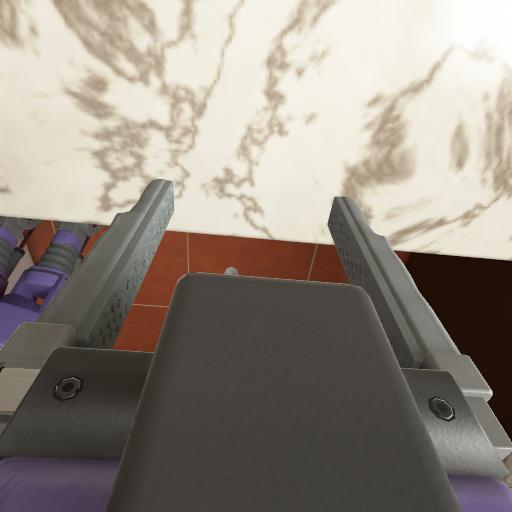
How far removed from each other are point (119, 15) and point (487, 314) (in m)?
1.22

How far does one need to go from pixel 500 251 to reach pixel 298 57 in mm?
357

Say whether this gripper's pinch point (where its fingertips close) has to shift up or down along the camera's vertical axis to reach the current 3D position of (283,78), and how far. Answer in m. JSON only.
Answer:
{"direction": "up", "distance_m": 0.142}

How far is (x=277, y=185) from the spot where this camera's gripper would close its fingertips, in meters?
0.21

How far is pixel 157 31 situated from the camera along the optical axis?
0.935 feet

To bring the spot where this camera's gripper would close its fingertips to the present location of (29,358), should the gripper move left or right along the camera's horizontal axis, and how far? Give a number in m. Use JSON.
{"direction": "left", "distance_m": 0.046}

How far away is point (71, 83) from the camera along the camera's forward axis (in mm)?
309

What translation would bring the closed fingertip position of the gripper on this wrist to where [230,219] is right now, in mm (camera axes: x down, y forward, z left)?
(-17, 228, 30)

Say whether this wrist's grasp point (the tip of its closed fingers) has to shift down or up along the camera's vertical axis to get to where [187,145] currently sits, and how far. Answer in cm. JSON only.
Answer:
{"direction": "up", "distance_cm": 9.0}

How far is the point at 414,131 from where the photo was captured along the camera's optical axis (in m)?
0.34

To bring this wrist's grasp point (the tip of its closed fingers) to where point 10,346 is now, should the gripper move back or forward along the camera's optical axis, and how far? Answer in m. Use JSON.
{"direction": "back", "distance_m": 0.097}

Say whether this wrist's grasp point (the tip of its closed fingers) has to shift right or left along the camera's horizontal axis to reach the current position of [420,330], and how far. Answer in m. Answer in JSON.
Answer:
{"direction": "right", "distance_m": 0.047}

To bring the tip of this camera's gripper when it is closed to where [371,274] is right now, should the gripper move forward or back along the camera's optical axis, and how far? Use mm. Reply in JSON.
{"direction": "back", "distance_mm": 55}

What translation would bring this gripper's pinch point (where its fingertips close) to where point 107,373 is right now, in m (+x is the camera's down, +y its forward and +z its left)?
(0.049, -0.108, 0.026)

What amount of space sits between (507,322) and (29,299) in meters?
1.32

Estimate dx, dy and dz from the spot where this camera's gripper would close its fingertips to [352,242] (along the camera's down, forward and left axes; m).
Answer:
(0.022, -0.034, -0.041)

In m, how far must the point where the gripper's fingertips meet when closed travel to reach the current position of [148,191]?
0.05

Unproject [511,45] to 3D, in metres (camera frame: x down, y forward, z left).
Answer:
(-0.191, 0.291, -0.232)

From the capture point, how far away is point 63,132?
0.34 m

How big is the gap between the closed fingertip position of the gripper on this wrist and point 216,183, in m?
0.21
